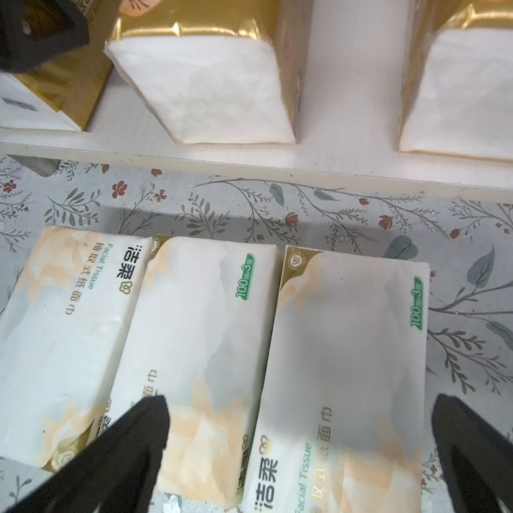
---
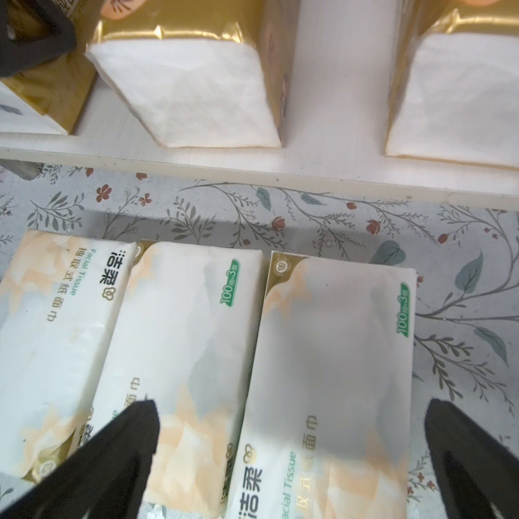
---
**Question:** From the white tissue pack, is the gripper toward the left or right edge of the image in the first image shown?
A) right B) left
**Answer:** B) left

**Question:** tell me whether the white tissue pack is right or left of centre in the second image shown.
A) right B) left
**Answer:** B) left

